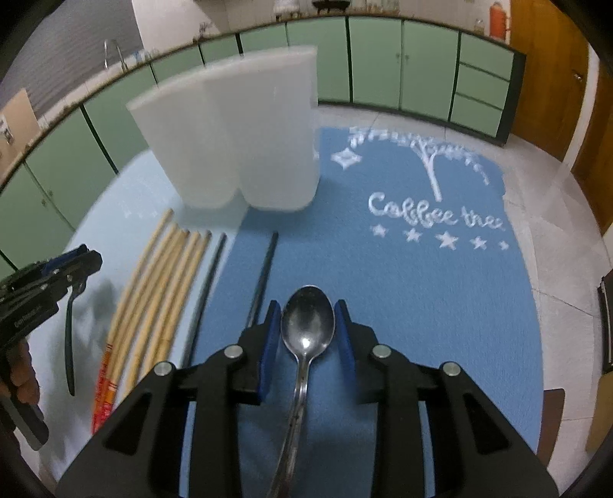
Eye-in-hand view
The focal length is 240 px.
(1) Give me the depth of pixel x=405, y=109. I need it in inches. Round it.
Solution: 53 inches
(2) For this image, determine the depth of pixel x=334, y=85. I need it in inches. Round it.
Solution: 57 inches
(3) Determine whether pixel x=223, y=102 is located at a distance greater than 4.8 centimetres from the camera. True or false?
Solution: True
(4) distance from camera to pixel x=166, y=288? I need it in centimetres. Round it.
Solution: 16 centimetres
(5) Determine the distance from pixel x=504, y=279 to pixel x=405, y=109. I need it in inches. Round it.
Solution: 66 inches
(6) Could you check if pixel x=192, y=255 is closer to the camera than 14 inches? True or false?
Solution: True
